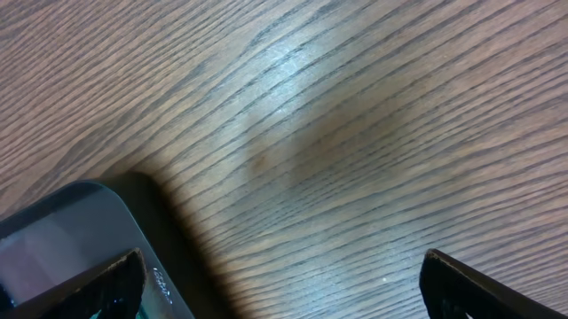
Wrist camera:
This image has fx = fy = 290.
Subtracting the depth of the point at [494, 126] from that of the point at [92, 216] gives 4.5 centimetres.
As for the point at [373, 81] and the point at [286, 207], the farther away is the point at [286, 207].
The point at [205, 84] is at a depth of 18.0 centimetres.
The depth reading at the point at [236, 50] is 17.3 centimetres.
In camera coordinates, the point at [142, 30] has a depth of 17.7 centimetres.
